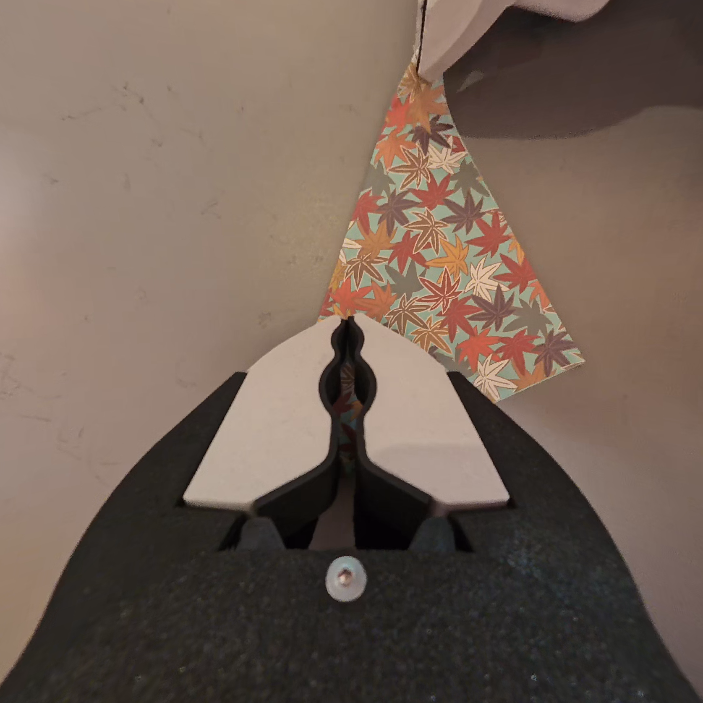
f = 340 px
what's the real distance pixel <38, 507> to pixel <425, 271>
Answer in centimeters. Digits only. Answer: 20.4
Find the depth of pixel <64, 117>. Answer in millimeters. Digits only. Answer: 160
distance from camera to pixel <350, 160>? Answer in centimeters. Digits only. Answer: 14.7
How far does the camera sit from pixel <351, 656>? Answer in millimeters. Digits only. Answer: 43
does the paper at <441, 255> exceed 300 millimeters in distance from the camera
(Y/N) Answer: N
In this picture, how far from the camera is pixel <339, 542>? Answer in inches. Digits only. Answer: 5.7
